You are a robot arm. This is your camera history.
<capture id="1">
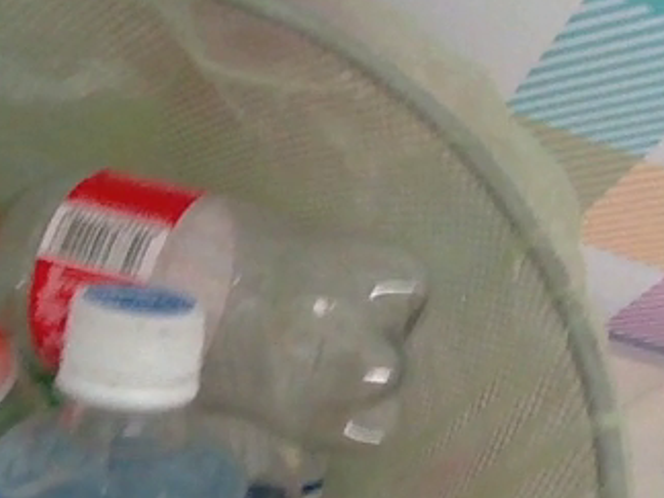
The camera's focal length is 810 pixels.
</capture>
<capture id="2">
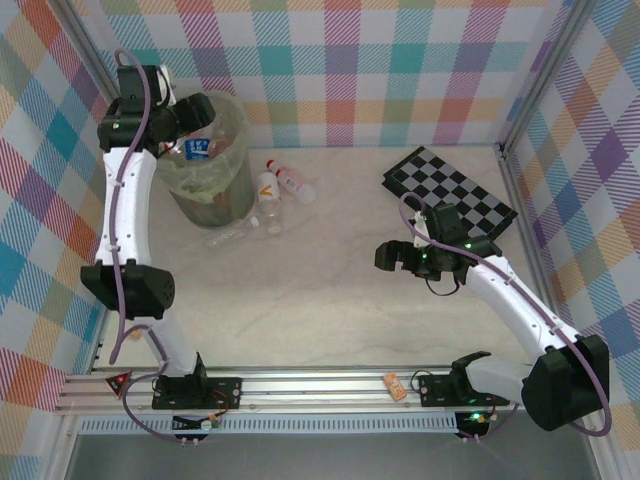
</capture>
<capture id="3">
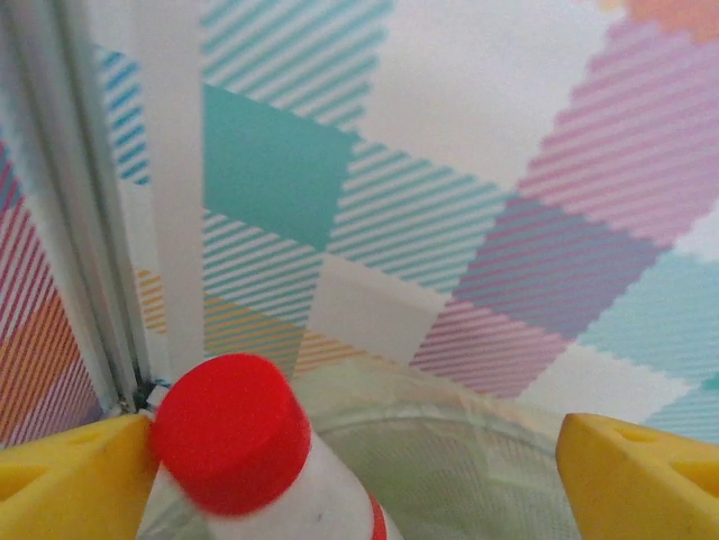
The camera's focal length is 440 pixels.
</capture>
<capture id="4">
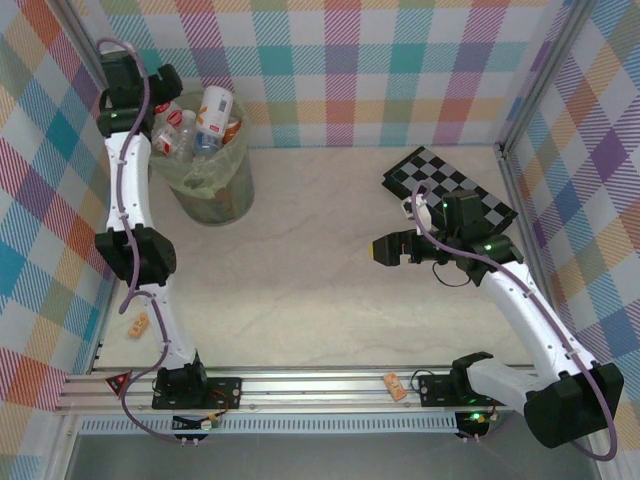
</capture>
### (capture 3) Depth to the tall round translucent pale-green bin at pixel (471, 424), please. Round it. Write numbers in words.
Nineteen centimetres.

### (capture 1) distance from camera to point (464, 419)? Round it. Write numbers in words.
Twenty-four centimetres.

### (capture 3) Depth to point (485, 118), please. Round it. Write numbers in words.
Twenty-one centimetres.

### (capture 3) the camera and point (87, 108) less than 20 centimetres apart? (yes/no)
No.

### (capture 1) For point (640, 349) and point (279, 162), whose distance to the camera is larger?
Point (640, 349).

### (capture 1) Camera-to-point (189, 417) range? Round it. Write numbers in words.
Nineteen centimetres.

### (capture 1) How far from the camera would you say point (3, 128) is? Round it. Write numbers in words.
Twenty-five centimetres.

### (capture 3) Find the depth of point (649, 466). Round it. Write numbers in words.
Seven centimetres.

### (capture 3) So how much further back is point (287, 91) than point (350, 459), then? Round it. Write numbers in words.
Five centimetres.

